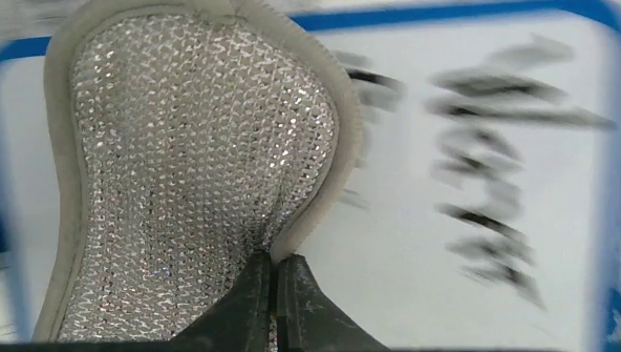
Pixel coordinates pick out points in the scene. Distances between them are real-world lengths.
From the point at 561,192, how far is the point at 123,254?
13.2 cm

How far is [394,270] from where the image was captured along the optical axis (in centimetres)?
14.8

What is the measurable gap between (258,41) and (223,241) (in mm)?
56

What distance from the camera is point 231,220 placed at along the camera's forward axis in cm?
12.9

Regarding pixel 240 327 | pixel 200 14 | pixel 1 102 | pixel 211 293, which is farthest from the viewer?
pixel 1 102

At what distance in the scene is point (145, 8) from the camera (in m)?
0.11

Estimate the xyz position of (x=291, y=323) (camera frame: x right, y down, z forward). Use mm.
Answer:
(-4, 28, 85)

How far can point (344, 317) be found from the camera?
9.0cm

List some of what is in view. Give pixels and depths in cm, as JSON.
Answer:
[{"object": "writing", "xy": [491, 162], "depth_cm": 13.9}]

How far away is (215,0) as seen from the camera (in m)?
0.11

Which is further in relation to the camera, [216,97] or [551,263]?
[551,263]

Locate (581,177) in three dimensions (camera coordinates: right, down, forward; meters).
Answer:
(0.080, 0.001, 0.137)

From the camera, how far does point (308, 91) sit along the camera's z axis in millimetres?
122

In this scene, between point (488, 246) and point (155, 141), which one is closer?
point (155, 141)

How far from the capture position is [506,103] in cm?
13.6

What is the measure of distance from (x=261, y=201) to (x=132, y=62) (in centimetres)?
5.0

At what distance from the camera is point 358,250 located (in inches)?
5.80

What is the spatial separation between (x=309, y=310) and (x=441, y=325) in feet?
0.25
